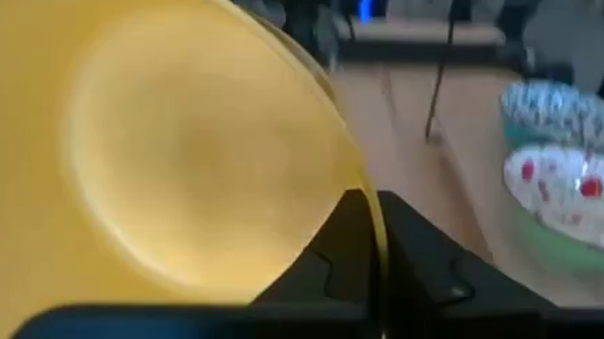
(1) Tell which is farther away: point (416, 251) or point (40, 294).
Solution: point (40, 294)
(2) What depth would a depth sensor at the camera report for point (99, 42)? Answer in m.
Solution: ~0.129 m
(3) Is point (76, 232) nearer the camera than point (517, 111) is? Reply YES or NO.
Solution: YES
(4) How far off is the yellow mini bowl @ (114, 145) from whoever took this picture? Answer in m.
Solution: ~0.147 m
(5) If you stretched a string from the yellow mini bowl @ (114, 145) straight to point (244, 187), how long would it be? Answer in m.
Solution: ~0.043 m
(6) Measure how far point (517, 111) and point (44, 213) are from each other. Answer in m.
Solution: ~0.485 m
(7) How far does point (244, 187) lie from the point of view of this shot? Answer in m.
Solution: ~0.144 m
